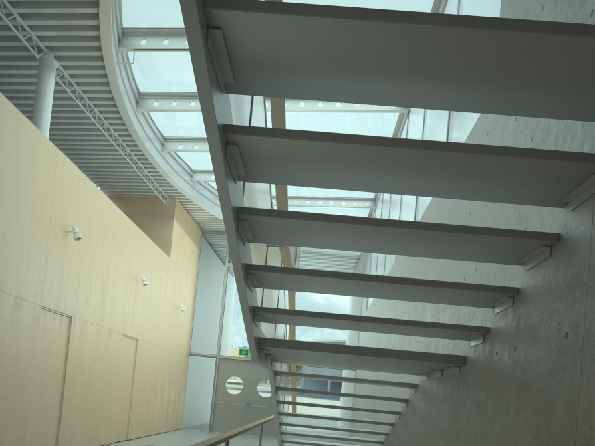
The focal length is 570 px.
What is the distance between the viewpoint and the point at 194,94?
10208 mm

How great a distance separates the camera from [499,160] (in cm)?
236

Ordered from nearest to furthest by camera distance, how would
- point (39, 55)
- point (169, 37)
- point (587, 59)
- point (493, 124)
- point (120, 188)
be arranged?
point (587, 59) → point (493, 124) → point (39, 55) → point (169, 37) → point (120, 188)

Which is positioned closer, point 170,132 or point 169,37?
point 169,37

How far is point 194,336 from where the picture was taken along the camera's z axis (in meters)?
15.8

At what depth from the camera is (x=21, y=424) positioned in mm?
6718

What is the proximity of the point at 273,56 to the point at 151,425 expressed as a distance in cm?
1163

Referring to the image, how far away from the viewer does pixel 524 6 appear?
3987 millimetres

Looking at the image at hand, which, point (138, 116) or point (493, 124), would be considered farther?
point (138, 116)

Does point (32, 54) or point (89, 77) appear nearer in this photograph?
point (32, 54)

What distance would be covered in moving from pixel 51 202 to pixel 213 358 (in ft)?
29.2

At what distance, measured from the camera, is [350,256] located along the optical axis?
1640 cm

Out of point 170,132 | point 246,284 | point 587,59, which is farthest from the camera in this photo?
point 170,132

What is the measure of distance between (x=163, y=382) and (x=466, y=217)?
10.2 metres

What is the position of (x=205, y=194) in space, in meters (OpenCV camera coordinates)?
(-2.19, -0.61, 14.24)

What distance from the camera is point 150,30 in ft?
28.1

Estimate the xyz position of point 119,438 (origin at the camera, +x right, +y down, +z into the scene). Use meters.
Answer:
(-3.43, 4.01, 10.22)

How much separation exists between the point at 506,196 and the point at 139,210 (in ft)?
39.6

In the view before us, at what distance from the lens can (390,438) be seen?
7.11m

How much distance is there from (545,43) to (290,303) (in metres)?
4.72

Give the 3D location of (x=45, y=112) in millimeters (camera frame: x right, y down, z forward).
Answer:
(-3220, -1347, 7905)

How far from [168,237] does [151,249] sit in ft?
5.31

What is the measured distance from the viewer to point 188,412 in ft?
49.9
